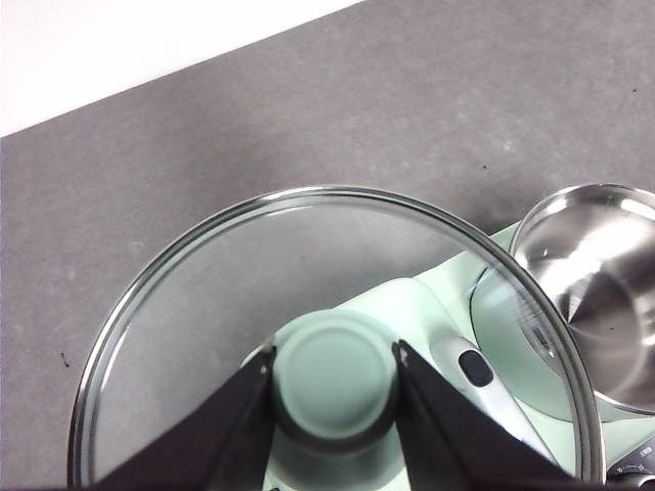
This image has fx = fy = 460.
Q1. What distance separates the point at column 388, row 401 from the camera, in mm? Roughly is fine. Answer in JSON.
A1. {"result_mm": 101}

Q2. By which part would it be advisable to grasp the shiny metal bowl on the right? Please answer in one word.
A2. Rim

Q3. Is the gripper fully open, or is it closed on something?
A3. Closed on something

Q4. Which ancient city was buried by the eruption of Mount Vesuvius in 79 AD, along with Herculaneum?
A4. The Roman city of Pompeii was buried by that eruption.

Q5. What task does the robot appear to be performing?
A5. The robot appears to be moving a transparent lid by its knob.

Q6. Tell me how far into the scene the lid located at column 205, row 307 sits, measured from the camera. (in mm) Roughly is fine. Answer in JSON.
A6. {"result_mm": 427}

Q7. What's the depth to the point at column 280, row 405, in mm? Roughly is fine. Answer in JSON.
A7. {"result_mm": 101}

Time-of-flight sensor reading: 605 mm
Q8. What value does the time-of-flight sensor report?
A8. 605 mm

